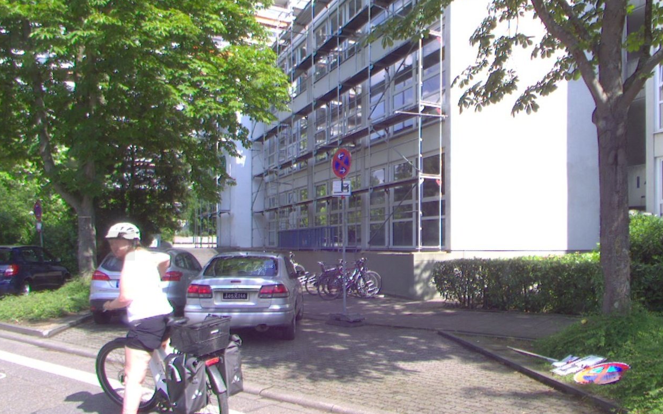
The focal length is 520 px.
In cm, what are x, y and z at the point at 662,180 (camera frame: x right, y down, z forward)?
(1077, -85, 1599)

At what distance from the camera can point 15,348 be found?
849cm

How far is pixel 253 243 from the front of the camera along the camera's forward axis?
3130 cm

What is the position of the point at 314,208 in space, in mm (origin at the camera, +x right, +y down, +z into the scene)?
(-669, 60, 22226)

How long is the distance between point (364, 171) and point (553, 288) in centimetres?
1044

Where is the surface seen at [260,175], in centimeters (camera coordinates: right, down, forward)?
(-405, -174, 3127)

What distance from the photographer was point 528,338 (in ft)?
27.4

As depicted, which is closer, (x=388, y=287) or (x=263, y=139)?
(x=388, y=287)

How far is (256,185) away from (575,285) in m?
23.5

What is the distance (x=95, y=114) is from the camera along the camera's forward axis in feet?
47.3

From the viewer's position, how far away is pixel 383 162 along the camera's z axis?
18.6 metres

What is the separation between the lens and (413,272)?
14.3 m

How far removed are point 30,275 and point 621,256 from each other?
1484 cm

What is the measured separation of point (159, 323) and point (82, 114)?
11.5 m

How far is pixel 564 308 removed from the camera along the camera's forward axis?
10.4 m

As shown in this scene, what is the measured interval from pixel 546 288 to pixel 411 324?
3072mm

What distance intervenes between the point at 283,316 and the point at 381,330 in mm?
2527

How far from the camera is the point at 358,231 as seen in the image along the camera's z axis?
21135mm

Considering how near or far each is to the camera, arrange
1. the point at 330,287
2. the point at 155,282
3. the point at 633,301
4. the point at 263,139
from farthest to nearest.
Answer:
the point at 263,139, the point at 330,287, the point at 633,301, the point at 155,282

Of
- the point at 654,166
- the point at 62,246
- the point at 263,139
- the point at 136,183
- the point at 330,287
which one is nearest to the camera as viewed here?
the point at 330,287

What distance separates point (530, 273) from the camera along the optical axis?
11433mm

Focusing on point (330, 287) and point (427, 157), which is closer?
point (330, 287)

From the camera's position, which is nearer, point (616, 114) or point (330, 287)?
point (616, 114)
